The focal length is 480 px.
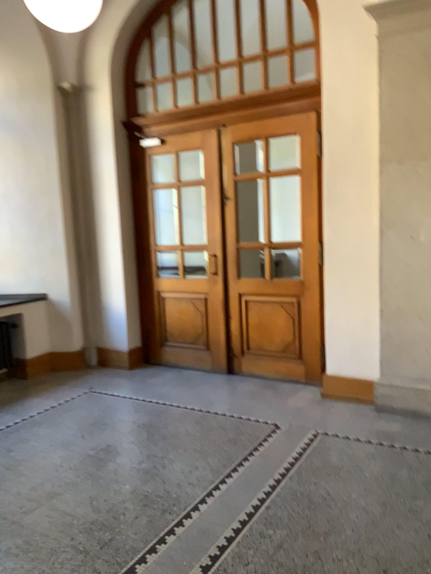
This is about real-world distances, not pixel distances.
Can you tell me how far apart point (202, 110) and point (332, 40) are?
4.89 feet

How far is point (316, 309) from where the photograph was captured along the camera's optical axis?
4.66m

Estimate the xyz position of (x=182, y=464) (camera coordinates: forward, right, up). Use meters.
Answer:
(3.23, -0.22, -1.23)

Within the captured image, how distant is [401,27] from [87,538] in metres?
4.04

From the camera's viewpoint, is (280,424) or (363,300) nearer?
(280,424)

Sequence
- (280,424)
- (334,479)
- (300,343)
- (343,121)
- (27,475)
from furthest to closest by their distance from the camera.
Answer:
(300,343)
(343,121)
(280,424)
(27,475)
(334,479)

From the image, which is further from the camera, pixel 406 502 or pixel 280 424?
pixel 280 424

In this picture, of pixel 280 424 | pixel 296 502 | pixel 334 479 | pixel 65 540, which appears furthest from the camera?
pixel 280 424

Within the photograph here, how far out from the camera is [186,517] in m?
2.65

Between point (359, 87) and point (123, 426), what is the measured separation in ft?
11.1

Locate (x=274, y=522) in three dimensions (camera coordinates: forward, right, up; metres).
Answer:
(2.57, 0.32, -1.30)

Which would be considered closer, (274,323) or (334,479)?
(334,479)

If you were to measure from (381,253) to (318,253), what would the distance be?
662mm

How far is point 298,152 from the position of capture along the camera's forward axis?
4.52 meters

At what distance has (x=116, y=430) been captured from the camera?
3814mm

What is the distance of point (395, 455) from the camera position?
3223 mm

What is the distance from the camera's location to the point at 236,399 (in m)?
4.40

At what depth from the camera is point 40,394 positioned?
4.69 metres

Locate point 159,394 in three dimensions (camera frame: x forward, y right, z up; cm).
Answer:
(459, -53, -109)

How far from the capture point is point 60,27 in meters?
3.13

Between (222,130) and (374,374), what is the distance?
280 centimetres

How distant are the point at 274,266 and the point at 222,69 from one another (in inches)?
81.9

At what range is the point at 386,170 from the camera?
385 cm
